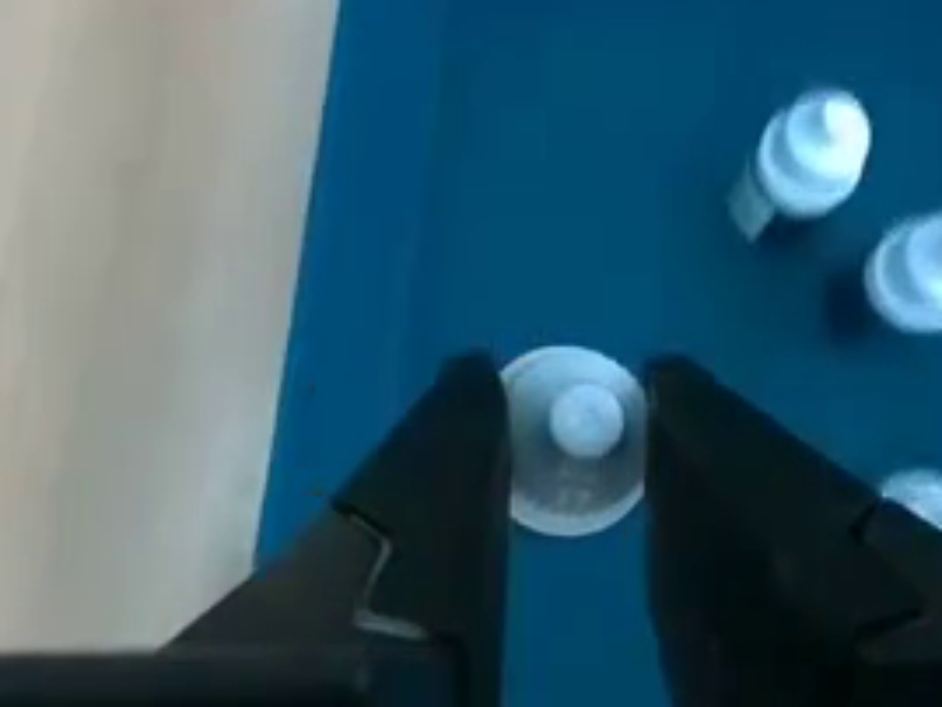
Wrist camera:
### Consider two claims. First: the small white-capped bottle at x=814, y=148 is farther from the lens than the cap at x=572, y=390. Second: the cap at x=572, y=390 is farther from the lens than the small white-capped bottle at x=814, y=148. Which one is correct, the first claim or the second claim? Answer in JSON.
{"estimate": "the first claim"}

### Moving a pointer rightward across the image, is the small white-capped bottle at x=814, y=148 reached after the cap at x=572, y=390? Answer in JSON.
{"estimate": "yes"}

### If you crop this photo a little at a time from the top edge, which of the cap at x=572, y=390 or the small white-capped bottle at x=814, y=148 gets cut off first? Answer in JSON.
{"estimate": "the small white-capped bottle"}

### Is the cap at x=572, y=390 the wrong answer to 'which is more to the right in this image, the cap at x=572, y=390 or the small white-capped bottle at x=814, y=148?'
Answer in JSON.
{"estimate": "yes"}

